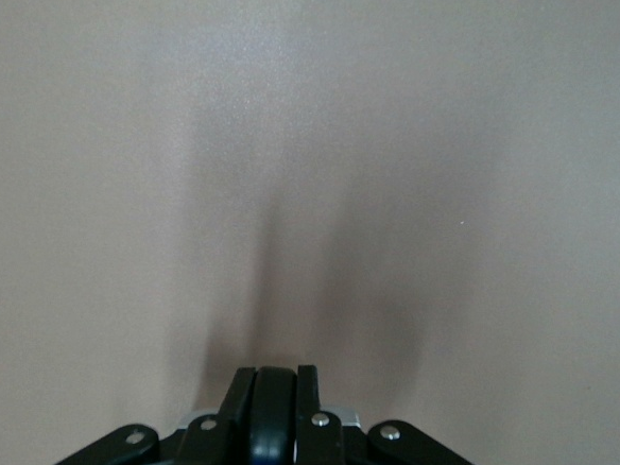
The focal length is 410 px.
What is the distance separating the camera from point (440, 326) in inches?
7.36

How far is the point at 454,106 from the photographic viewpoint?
0.565ft

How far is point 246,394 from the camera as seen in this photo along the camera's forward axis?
137mm

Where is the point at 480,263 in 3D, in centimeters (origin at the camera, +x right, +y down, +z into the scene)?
(7.5, 1.4, 18.3)

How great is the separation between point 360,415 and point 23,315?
0.530 feet

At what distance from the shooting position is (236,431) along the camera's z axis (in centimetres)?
11.9

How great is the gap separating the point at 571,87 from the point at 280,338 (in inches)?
6.45

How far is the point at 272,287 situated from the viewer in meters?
0.182

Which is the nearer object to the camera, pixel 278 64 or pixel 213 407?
pixel 278 64

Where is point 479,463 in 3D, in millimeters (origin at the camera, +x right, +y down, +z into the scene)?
(83, 113, 198)

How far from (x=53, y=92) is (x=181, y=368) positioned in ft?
0.430

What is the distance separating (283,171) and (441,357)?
0.364 ft

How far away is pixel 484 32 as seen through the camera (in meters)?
0.168

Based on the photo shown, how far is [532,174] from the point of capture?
0.581ft

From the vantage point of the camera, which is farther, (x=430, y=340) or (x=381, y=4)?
(x=430, y=340)

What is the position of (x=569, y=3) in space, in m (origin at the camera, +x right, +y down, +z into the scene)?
(0.104, -0.092, 0.167)

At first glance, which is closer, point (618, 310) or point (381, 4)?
point (381, 4)

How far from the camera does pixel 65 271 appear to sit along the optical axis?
179mm

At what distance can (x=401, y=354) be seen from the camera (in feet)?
0.619

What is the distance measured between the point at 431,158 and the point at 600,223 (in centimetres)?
8.1

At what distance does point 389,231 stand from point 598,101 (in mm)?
102
